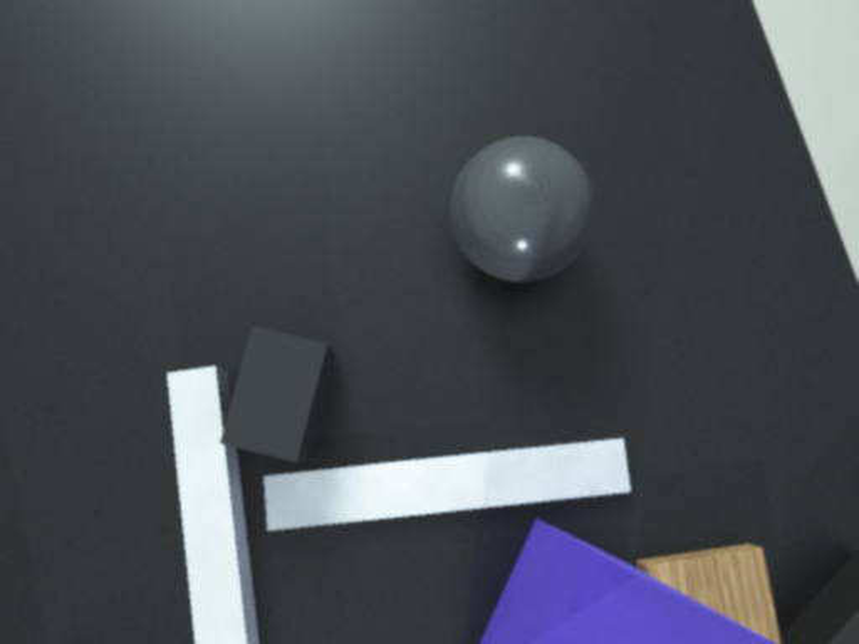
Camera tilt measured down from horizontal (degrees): 81°
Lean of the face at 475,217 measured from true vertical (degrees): 39°
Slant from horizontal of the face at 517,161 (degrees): 25°
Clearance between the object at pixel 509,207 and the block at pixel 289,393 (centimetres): 7.6 cm
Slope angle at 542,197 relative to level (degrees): 10°
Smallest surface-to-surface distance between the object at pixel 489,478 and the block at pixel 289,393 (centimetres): 0.5 cm
